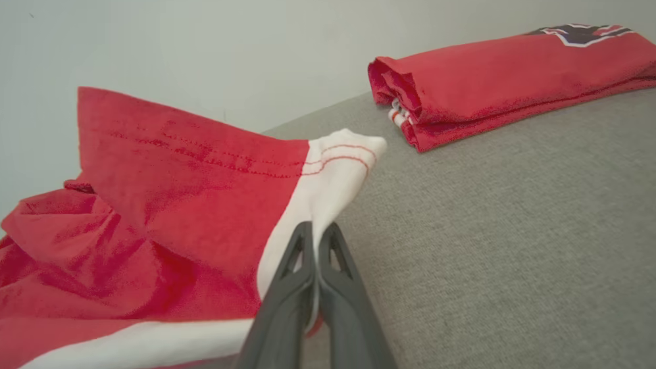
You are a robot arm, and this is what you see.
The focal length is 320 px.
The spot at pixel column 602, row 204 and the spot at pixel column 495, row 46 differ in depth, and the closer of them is the spot at pixel column 602, row 204.
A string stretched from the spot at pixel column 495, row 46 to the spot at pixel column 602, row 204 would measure 18.9 centimetres.
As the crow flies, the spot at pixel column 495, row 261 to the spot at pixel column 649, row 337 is 6.7 centimetres.
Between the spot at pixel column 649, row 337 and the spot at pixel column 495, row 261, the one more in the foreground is the spot at pixel column 649, row 337.
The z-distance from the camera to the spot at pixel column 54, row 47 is 52.3 centimetres.
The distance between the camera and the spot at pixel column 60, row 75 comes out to 54.2 centimetres.
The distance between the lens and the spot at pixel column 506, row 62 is 27.7 centimetres.
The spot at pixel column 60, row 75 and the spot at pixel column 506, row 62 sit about 65.3 centimetres from each other.
